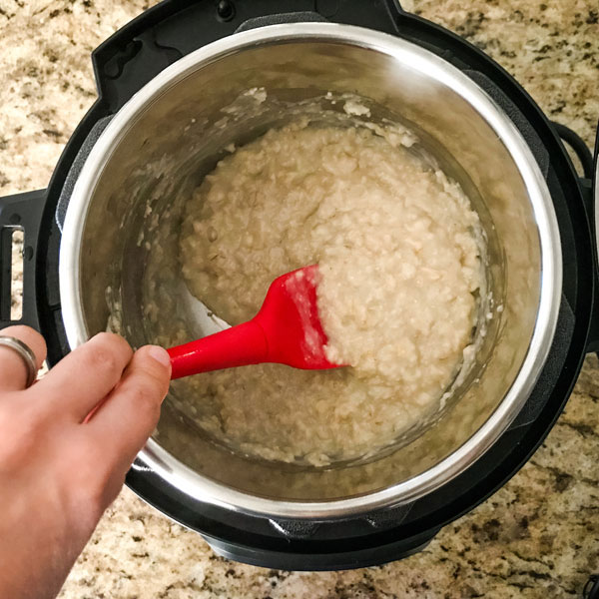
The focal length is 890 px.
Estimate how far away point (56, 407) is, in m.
0.337
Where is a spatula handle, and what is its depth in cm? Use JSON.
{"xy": [221, 350], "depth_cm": 45.9}
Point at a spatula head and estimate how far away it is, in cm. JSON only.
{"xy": [295, 320], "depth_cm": 50.1}
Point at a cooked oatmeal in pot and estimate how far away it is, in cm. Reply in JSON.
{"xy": [360, 290], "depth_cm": 50.9}
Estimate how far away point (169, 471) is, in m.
0.423
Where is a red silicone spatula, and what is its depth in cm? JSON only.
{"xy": [266, 332], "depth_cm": 48.5}
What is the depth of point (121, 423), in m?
0.344
